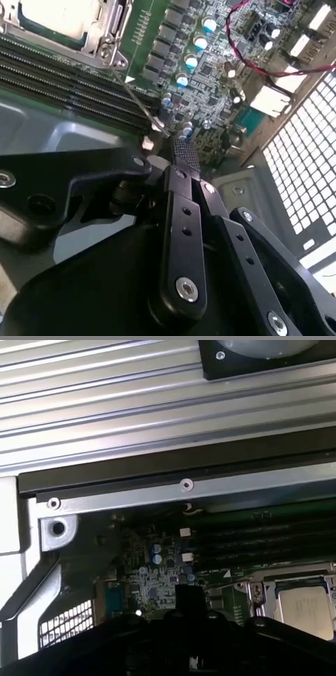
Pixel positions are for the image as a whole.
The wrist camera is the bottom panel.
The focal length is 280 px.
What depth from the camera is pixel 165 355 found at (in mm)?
294

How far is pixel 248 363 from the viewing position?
277 mm

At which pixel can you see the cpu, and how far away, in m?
(306,610), 0.220 m

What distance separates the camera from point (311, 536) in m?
0.23

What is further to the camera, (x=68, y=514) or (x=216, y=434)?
(x=216, y=434)

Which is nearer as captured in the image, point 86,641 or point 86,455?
point 86,641

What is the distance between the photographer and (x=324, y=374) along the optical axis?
27.4 centimetres

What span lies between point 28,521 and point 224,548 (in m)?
0.17

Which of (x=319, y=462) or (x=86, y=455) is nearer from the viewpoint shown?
(x=319, y=462)

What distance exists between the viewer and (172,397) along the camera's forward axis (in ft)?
0.94

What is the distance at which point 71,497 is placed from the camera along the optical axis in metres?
0.10

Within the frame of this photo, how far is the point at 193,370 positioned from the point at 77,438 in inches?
5.56

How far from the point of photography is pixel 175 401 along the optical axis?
0.941 ft

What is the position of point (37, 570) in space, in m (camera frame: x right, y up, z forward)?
(-0.051, -0.024, 0.107)

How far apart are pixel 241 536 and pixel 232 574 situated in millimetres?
33

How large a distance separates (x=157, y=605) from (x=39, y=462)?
0.19 meters

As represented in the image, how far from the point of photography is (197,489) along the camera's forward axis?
0.10 m

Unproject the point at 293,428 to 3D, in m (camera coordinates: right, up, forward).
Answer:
(0.122, 0.078, 0.270)
